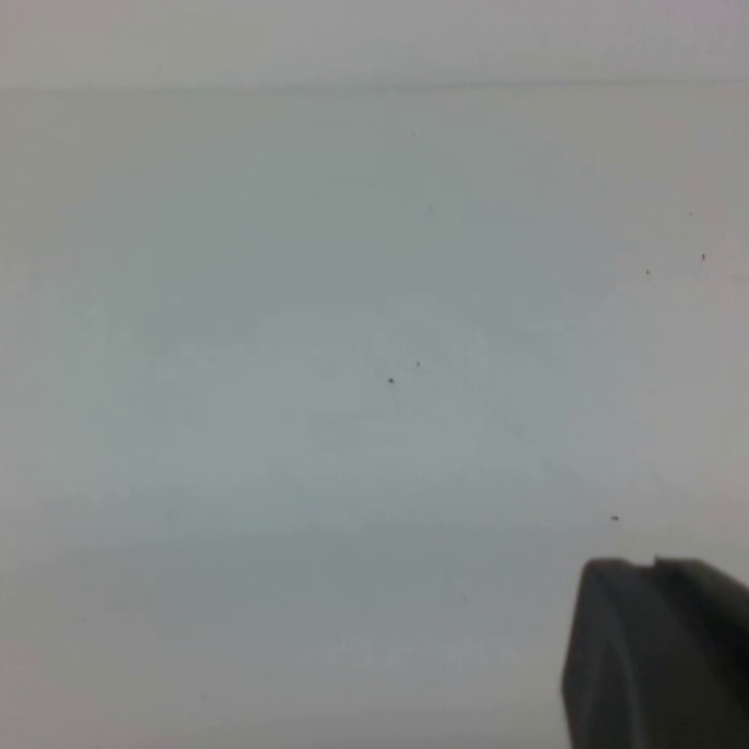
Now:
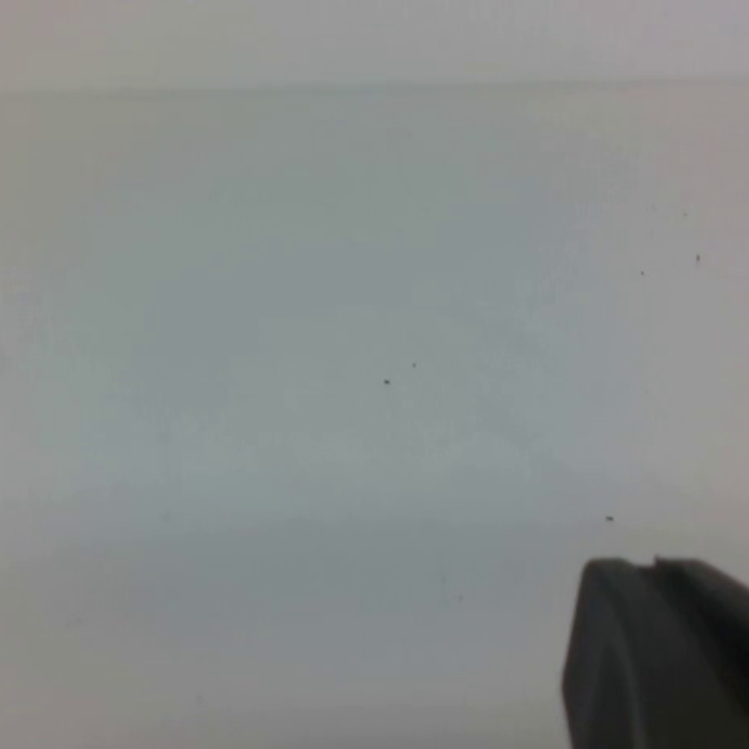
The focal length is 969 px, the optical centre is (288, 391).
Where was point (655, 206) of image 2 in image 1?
[660, 207]
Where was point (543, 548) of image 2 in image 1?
[548, 550]
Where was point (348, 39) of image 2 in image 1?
[352, 38]
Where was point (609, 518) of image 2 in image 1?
[614, 518]
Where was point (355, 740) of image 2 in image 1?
[358, 743]
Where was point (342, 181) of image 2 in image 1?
[346, 180]
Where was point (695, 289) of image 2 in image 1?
[700, 290]
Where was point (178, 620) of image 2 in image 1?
[180, 622]
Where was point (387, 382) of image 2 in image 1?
[390, 383]
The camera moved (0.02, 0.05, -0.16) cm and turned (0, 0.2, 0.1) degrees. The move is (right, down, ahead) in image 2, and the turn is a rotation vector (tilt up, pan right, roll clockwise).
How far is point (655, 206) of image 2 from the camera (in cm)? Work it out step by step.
In image 1: (660, 207)
Lens distortion: small
With the camera's turn undone = (660, 207) rotated by (0, -0.2, -0.1) degrees = (656, 207)
Shift in x = 656 - 655 = 1 px, too small to triangulate
Depth ≈ 48.0 cm
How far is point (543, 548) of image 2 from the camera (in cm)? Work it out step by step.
In image 1: (548, 550)
Lens distortion: small
With the camera's turn undone = (548, 550) rotated by (0, -0.2, -0.1) degrees = (545, 549)
Shift in x = 545 - 543 = 2 px, too small to triangulate
Depth ≈ 31.8 cm
